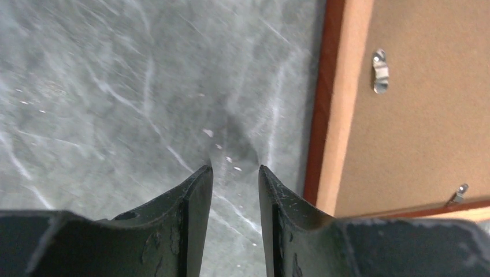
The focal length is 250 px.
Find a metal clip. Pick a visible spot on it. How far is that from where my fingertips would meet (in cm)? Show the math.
Where the fingertips would meet: pixel (234, 169), depth ≈ 14.9 cm
Metal clip: pixel (382, 74), depth ≈ 14.2 cm
Forward = object depth - fingertip depth = 14.2 - 14.9 = -0.7 cm
Right of the fingertips ≈ 8.5 cm
Down from the fingertips ≈ -5.5 cm
Straight-line distance = sqrt(forward^2 + right^2 + down^2) = sqrt((-0.7)^2 + 8.5^2 + (-5.5)^2) = 10.1 cm
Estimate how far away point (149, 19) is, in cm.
11.5
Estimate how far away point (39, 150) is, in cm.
12.8
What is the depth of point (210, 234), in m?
0.172
